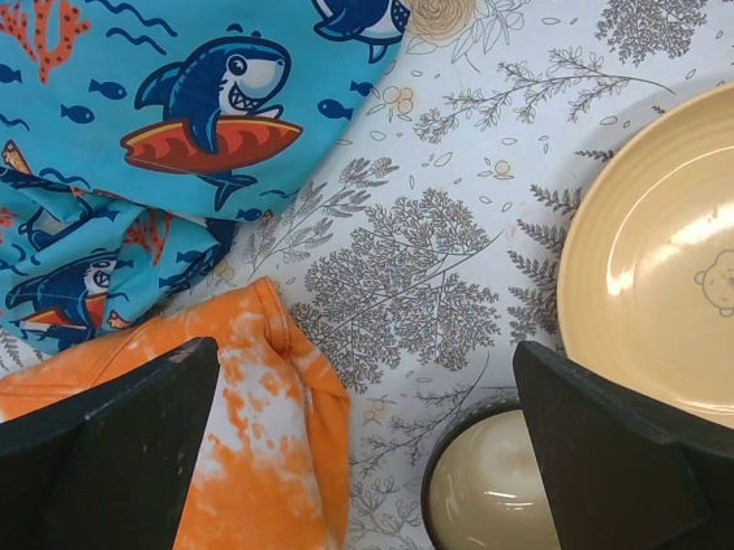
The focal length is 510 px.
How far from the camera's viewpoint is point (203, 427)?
0.458ft

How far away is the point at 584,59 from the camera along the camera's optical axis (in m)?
0.264

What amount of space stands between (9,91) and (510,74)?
0.806ft

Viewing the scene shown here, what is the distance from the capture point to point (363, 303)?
0.996ft

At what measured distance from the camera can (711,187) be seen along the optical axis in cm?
25.9

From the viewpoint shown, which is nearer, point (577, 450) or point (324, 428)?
point (577, 450)

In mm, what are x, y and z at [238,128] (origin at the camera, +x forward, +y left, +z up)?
(256, 64, 73)

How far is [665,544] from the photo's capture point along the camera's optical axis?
73 millimetres

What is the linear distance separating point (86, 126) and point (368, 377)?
0.200 metres

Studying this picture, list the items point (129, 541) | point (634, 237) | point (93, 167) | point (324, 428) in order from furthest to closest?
point (324, 428) > point (634, 237) > point (93, 167) > point (129, 541)

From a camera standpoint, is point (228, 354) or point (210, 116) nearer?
point (210, 116)

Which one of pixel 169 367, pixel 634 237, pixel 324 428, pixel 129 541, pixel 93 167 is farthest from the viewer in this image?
pixel 324 428

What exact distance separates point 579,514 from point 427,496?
0.164m

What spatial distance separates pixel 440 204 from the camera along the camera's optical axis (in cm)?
28.7

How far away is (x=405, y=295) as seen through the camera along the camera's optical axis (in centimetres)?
29.9

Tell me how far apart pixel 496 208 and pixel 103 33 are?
20.9cm

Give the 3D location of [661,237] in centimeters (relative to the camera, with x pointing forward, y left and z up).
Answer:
(26.6, -15.5, 2.0)

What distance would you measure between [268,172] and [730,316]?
256 mm

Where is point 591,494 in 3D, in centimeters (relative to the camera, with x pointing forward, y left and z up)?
(9.8, -4.4, -4.3)

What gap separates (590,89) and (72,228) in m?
0.274

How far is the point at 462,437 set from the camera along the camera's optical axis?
0.264 metres

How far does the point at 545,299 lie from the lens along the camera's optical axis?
0.942 feet
